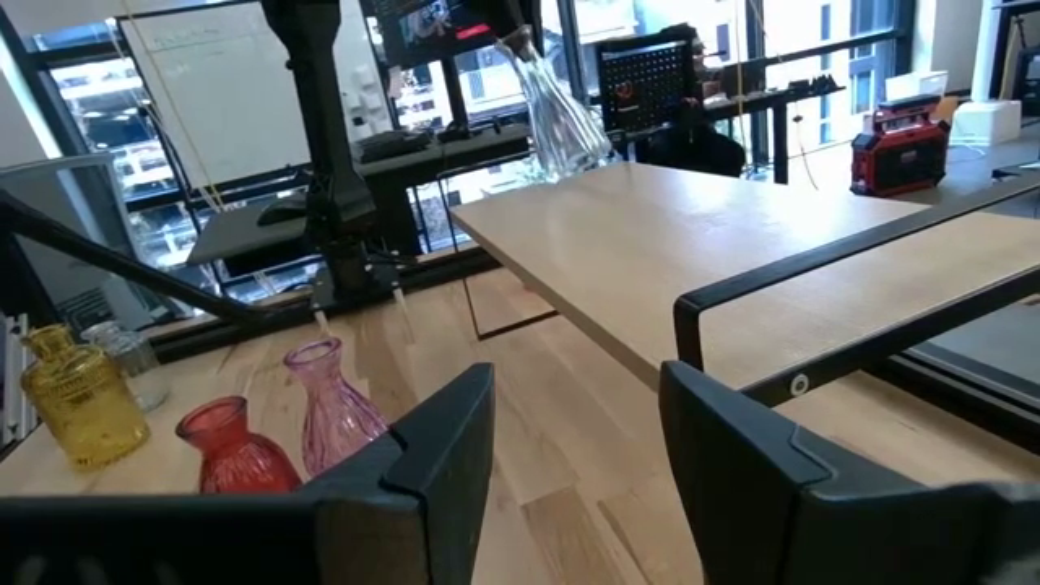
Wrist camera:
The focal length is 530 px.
If this photo were rotated 90 degrees counterclockwise, would the red vase at x=247, y=465 be above or below the yellow vase at x=73, y=384?
above
Bucketing x into two bins where bin 0 is the left half, which does the red vase at x=247, y=465 fall in, column 0 or column 1?
column 0
If an ultrasonic sensor beside the lens pinged both, which echo would return last: the yellow vase at x=73, y=384 or the red vase at x=247, y=465?
the yellow vase
If a photographer sorted just the red vase at x=247, y=465 and the yellow vase at x=73, y=384 into near and far layers, would the red vase at x=247, y=465 go in the foreground or the background?
the foreground
